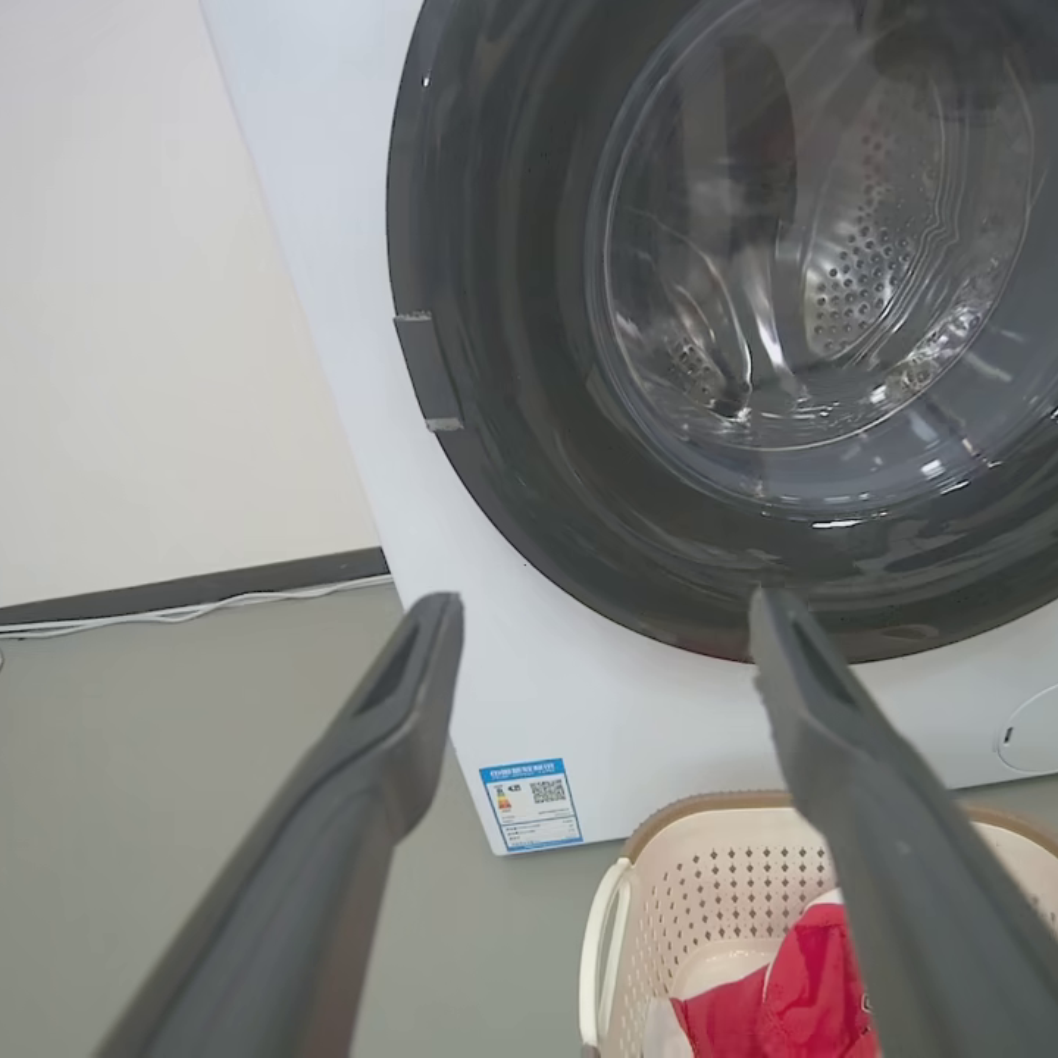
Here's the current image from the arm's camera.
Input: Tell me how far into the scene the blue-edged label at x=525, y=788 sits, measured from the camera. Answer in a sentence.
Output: It's roughly 58.6 cm from the lens.
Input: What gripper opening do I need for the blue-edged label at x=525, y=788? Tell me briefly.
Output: Close to 6.7 cm.
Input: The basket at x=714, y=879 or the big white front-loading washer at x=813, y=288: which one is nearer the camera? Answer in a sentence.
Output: Pretty sure it's the big white front-loading washer.
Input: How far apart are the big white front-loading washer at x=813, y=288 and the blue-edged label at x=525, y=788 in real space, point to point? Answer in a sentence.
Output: My estimate is 43.0 cm.
